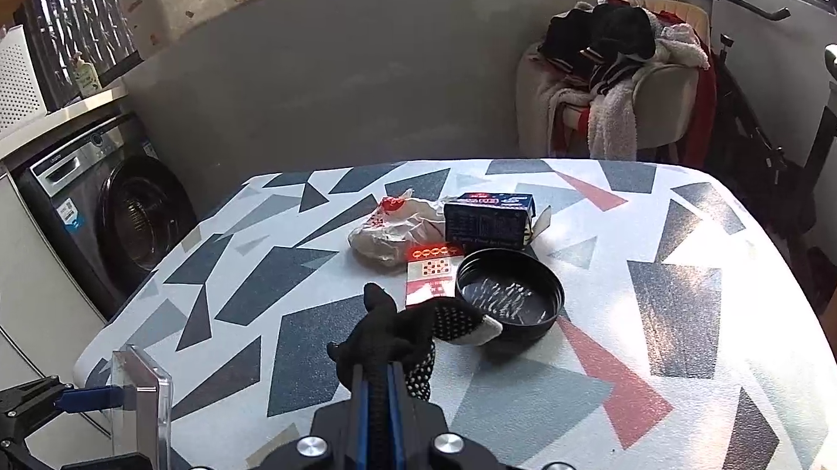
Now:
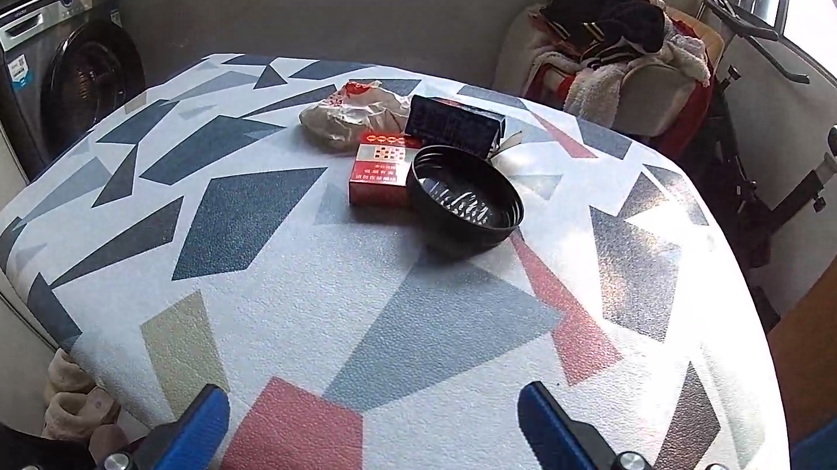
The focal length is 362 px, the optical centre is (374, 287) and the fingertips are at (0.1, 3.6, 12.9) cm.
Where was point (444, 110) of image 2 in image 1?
[475, 212]
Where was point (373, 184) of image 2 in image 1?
[426, 301]
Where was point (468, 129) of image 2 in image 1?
[499, 226]
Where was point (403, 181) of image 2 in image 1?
[452, 294]
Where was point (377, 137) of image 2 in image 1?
[422, 251]
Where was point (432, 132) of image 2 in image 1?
[469, 235]
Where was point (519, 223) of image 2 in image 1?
[562, 306]
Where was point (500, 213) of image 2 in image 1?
[544, 301]
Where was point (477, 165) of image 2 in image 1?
[515, 259]
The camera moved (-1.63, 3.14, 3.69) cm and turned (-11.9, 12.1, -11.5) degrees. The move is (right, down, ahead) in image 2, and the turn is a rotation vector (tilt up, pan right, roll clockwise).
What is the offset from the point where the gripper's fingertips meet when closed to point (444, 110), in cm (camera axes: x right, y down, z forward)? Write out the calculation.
Match in image 1: (475, 212)
Lens distortion: too large to triangulate
Depth: about 29.1 cm
Right of the camera: about 6.2 cm
Down from the camera: about -15.9 cm
Offset = (right, down, depth) - fingertips = (6.2, -15.9, 29.1) - (0.1, 3.6, 12.9) = (6.1, -19.5, 16.2) cm
Between the fingers? no
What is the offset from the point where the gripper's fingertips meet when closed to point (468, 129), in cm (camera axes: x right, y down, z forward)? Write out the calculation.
Match in image 1: (499, 226)
Lens distortion: too large to triangulate
Depth: about 29.2 cm
Right of the camera: about 8.3 cm
Down from the camera: about -14.1 cm
Offset = (right, down, depth) - fingertips = (8.3, -14.1, 29.2) - (0.1, 3.6, 12.9) = (8.2, -17.7, 16.3) cm
Between the fingers? no
